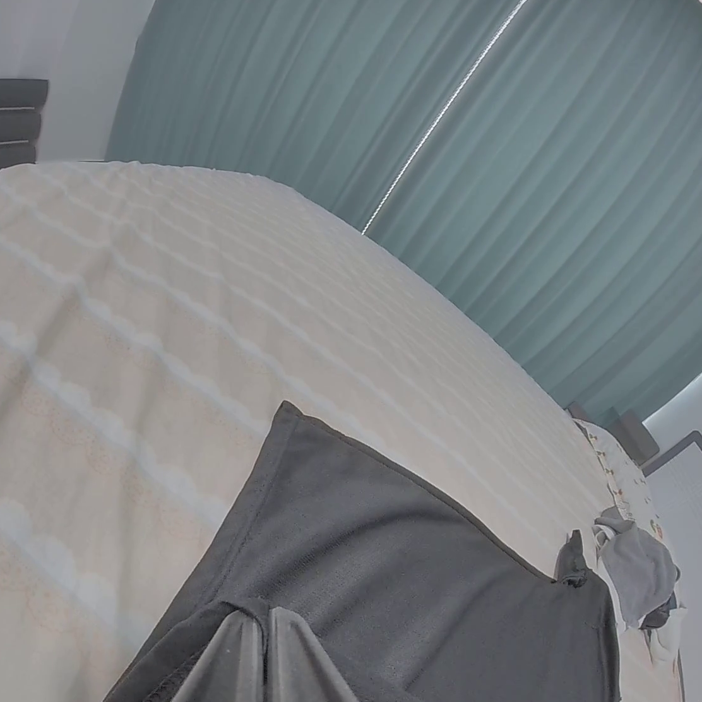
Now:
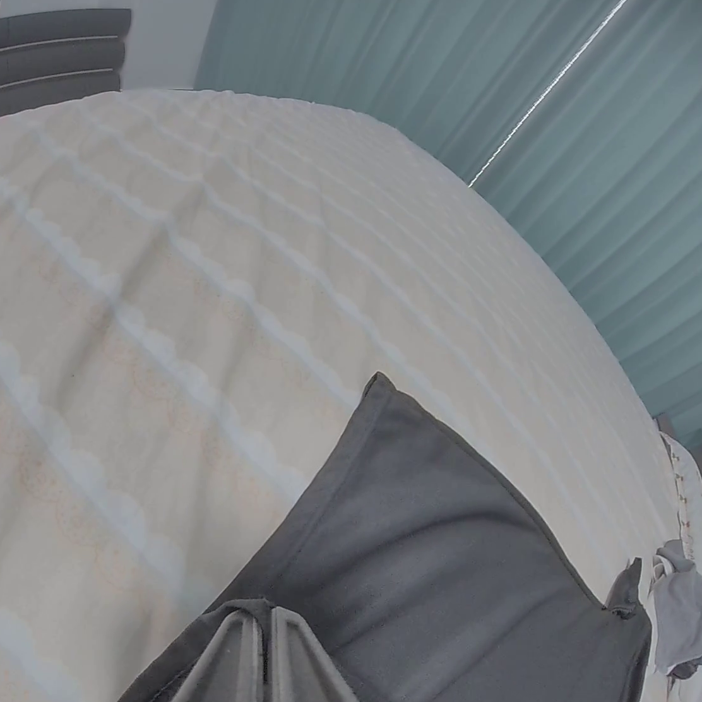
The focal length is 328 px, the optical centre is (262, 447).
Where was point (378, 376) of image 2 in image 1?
[284, 404]
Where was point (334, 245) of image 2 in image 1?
[235, 296]
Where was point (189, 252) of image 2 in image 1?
[99, 311]
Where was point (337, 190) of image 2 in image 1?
[236, 248]
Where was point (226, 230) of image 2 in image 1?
[133, 289]
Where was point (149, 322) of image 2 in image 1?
[65, 375]
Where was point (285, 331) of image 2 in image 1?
[193, 375]
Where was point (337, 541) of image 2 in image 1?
[266, 557]
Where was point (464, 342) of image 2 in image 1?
[364, 367]
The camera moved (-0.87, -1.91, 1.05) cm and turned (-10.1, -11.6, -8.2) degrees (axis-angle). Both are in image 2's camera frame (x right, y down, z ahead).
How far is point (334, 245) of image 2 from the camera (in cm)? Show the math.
Match in image 1: (235, 296)
Lens distortion: too large to triangulate
Estimated depth ≈ 28.9 cm
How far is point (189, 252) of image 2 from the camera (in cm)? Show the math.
Match in image 1: (99, 311)
Lens distortion: too large to triangulate
Estimated depth ≈ 22.3 cm
